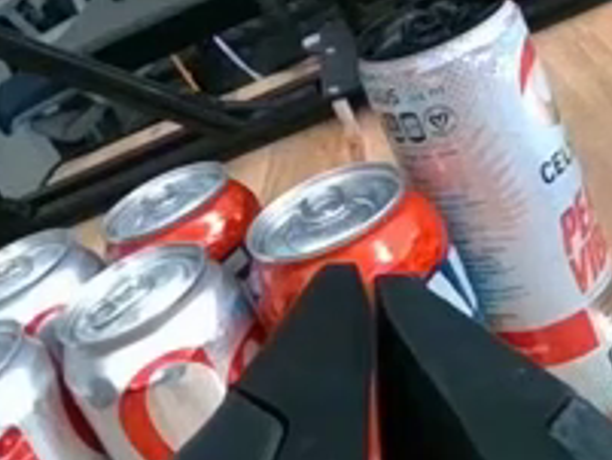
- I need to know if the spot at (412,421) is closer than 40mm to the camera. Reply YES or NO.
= NO
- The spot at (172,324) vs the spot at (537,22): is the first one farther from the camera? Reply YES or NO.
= NO
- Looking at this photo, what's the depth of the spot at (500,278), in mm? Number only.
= 335
